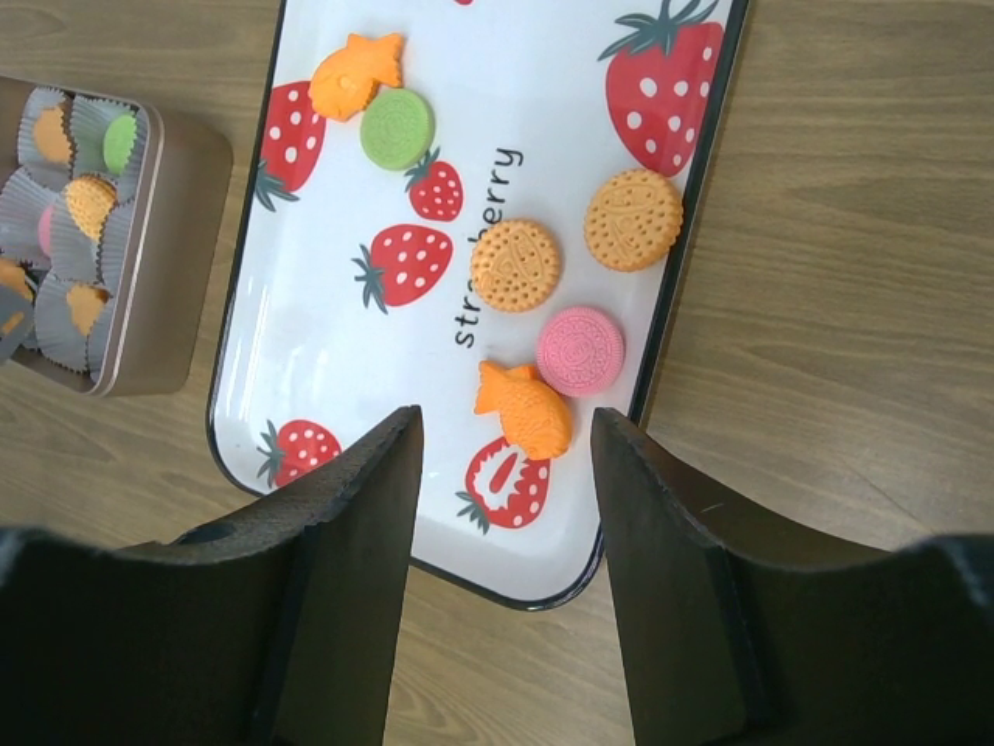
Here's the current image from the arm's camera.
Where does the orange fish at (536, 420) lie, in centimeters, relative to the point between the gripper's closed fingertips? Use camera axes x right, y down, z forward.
(1.7, 0.4, 14.7)

